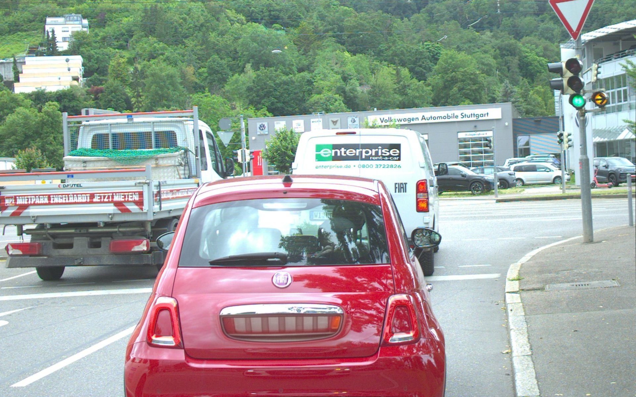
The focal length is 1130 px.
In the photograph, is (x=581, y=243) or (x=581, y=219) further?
(x=581, y=219)

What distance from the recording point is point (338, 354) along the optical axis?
5.30m

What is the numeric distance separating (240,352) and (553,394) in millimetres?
2823

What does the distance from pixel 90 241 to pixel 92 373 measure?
6121mm

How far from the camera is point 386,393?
514 centimetres

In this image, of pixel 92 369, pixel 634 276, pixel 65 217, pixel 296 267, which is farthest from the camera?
pixel 65 217

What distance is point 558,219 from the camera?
25.9 m

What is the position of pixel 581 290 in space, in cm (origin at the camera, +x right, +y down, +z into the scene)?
(285, 102, 1215)

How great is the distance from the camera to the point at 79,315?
485 inches

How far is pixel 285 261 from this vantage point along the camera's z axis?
618 cm

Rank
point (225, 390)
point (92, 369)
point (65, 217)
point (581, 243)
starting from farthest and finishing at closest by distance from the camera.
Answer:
point (581, 243) > point (65, 217) > point (92, 369) > point (225, 390)

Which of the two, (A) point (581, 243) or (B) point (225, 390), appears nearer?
(B) point (225, 390)

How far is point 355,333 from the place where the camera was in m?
5.20

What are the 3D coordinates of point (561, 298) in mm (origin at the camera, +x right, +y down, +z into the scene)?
(2533, 1069, 11702)

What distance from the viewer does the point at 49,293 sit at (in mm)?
14471

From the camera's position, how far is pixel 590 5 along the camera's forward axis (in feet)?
59.6

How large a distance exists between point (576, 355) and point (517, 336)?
140cm

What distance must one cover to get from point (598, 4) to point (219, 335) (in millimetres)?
14252

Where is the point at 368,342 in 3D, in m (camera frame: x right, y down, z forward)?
(0.24, 0.68, 5.22)

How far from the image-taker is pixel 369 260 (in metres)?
5.93

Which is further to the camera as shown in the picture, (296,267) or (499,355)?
(499,355)

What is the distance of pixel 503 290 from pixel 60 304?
525 centimetres

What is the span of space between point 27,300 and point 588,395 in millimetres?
8397
